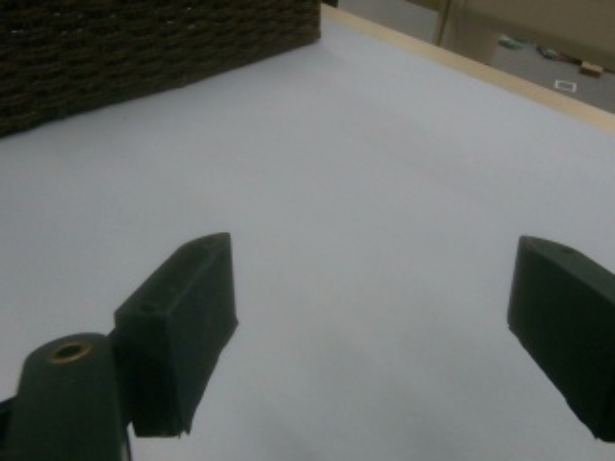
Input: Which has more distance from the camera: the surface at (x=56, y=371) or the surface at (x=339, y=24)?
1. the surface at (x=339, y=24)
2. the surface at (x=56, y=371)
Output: 1
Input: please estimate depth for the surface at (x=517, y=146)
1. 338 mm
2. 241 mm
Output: 1
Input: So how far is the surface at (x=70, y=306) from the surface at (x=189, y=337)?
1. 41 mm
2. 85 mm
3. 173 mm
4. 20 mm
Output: 3
